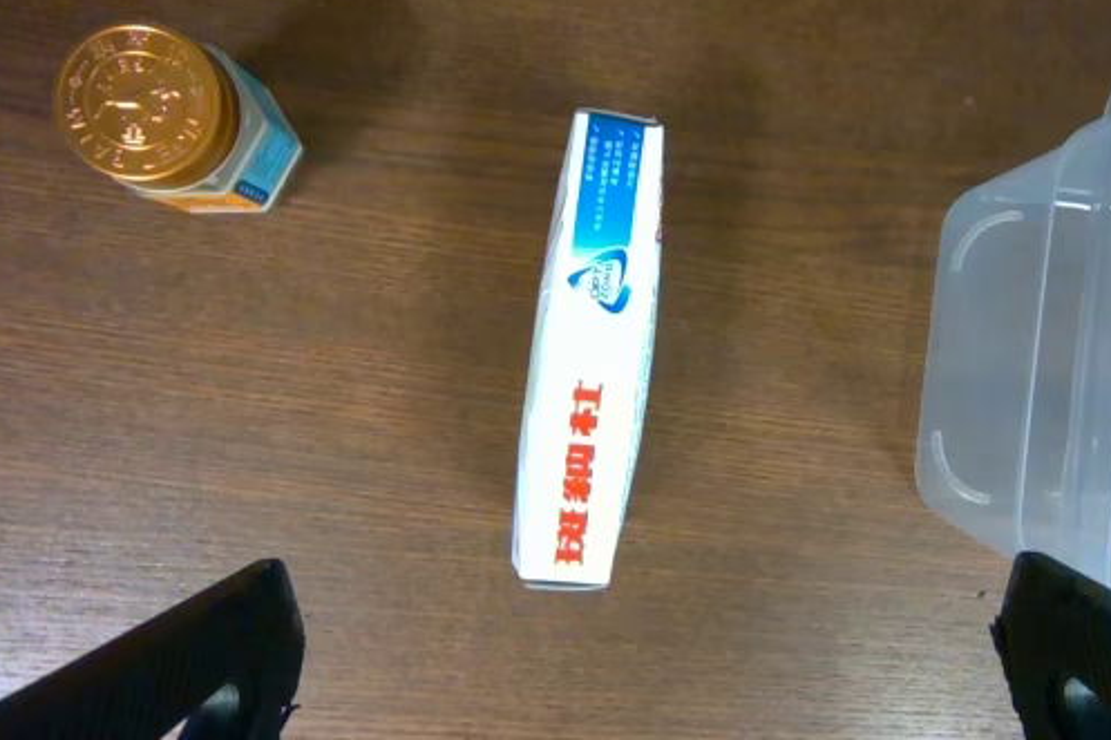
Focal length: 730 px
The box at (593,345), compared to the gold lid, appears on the right side in the image.
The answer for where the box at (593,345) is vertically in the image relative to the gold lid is down.
